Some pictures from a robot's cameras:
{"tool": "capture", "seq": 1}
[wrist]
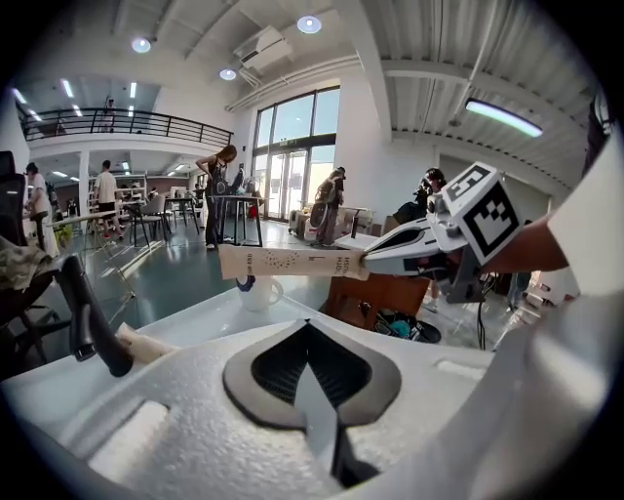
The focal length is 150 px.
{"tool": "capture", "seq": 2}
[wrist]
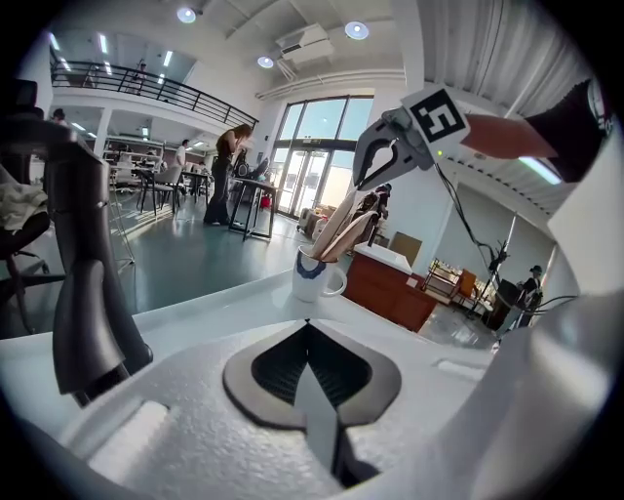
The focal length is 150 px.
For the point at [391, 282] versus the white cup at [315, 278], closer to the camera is the white cup at [315, 278].
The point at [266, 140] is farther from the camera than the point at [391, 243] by 5.7 feet.
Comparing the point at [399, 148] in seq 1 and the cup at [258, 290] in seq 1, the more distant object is the point at [399, 148] in seq 1.
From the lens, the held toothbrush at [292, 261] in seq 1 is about 0.6 feet away.
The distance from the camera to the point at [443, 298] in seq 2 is 8.1 feet.
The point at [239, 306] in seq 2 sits 0.7 feet from the camera.
